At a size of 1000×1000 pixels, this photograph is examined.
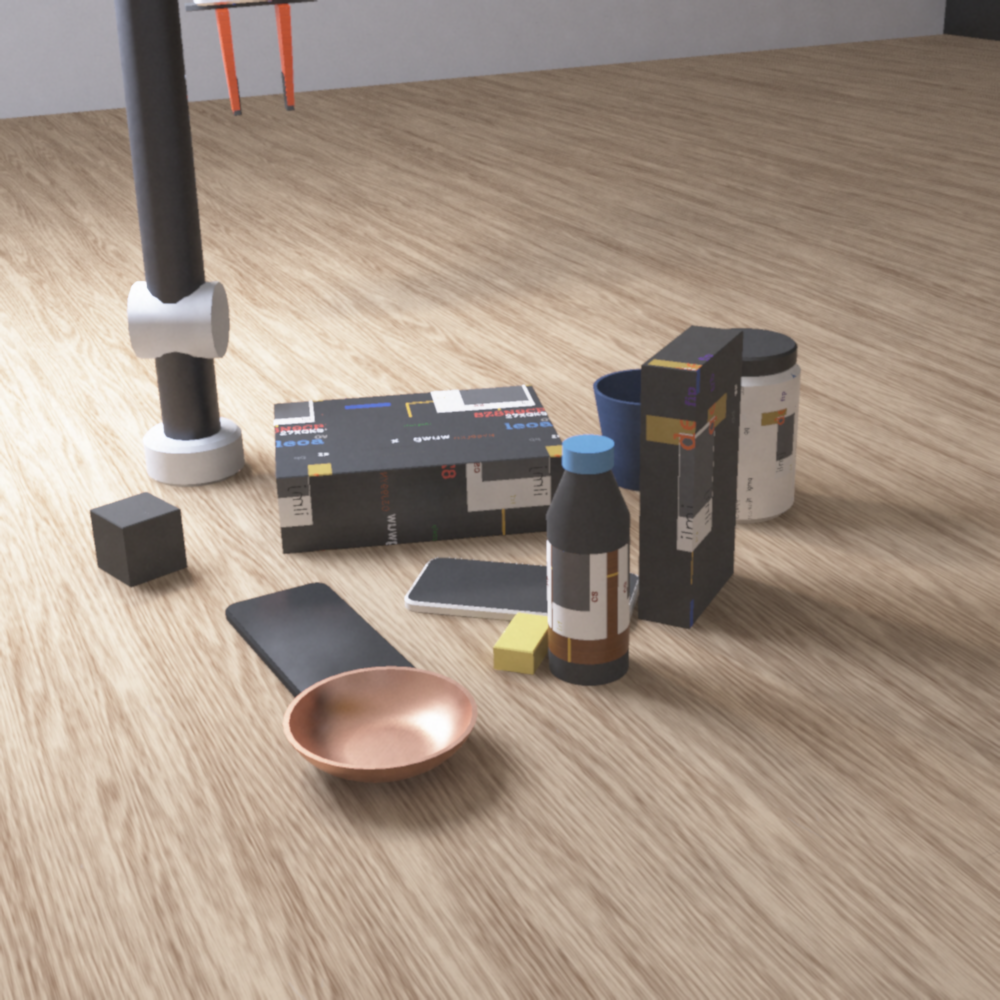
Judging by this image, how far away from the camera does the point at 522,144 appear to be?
8.583 feet

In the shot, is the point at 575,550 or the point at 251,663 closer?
the point at 575,550

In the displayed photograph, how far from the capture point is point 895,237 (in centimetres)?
192.3

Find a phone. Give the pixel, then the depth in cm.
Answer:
(310, 635), 95.4 cm

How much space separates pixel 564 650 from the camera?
0.900m

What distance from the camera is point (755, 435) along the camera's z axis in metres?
1.082

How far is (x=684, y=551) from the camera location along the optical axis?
0.946m

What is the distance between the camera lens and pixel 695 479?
3.040ft

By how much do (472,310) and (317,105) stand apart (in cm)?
159.8

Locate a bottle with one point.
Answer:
(588, 567)

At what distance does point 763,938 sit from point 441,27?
9.798 feet

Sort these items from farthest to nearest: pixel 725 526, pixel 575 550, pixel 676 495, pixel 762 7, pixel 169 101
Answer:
pixel 762 7, pixel 169 101, pixel 725 526, pixel 676 495, pixel 575 550

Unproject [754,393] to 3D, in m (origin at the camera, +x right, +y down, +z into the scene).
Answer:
(0.182, -0.076, 1.070)

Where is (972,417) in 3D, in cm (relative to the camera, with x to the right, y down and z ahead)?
(41.4, -7.2, 131.1)

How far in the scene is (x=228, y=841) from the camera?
76.9cm

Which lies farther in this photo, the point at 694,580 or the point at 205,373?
the point at 205,373

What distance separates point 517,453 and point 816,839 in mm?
421

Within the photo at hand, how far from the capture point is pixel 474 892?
0.726 m

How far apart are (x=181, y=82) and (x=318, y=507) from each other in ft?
1.107
